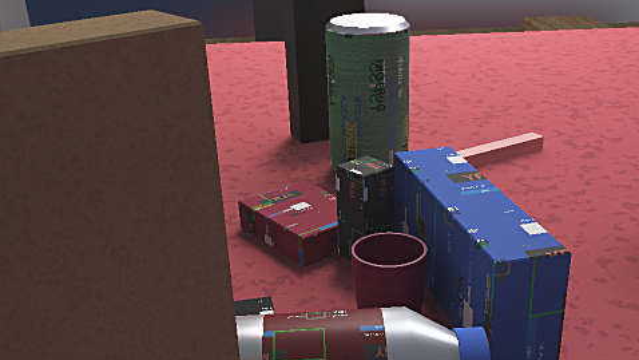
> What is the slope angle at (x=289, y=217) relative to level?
0 degrees
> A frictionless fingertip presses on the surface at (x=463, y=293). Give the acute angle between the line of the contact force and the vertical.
90 degrees
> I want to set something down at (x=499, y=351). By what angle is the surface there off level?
90 degrees
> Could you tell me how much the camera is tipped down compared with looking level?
22 degrees
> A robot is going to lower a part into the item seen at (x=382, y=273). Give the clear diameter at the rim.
38 mm
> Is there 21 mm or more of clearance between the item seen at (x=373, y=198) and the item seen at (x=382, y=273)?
Yes
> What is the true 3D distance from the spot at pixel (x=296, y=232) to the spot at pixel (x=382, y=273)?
102 mm
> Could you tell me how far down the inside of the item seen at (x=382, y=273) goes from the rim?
36 mm
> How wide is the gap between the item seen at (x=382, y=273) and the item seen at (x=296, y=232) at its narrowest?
57 mm
